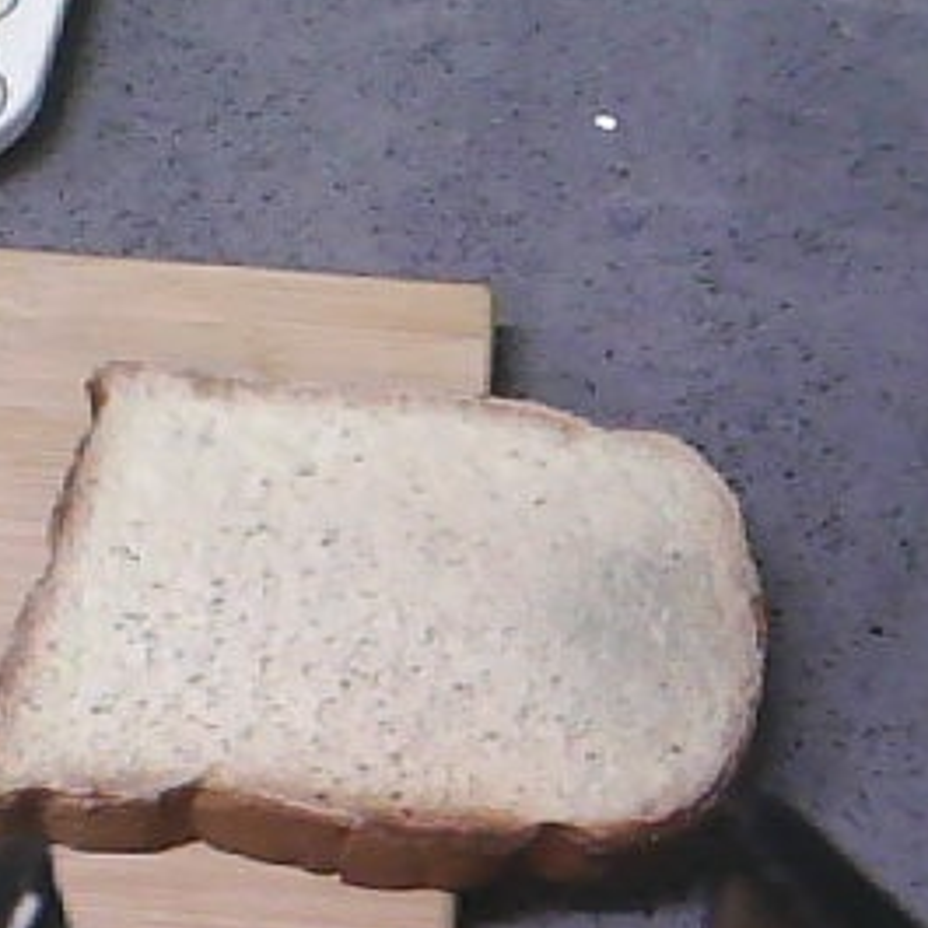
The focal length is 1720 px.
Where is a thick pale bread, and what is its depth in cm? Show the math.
Pixel: (358, 639)
Endpoints: (31, 602), (762, 675)
Apparent size = √((762 − 31)² + (675 − 602)²) = 735 px
Physical size ≈ 13.6 cm
Depth = focal length × physical size ÷ apparent size = 1720 × 13.6 ÷ 735 = 31.8 cm
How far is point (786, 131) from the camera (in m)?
0.482
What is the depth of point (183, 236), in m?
0.447
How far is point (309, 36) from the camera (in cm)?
51.0
